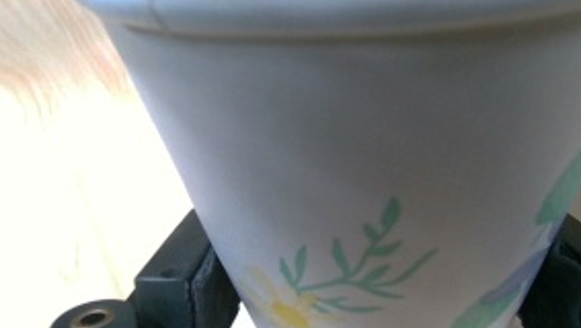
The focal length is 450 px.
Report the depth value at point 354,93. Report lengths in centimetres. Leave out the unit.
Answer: 3.8
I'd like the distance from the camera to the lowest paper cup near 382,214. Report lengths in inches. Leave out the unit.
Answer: 1.9
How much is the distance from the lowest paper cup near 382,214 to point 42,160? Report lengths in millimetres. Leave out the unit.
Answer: 209
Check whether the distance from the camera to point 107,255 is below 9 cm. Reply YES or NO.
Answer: NO
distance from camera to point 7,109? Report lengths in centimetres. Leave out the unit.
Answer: 24.8
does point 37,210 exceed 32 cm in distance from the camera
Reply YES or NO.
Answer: NO
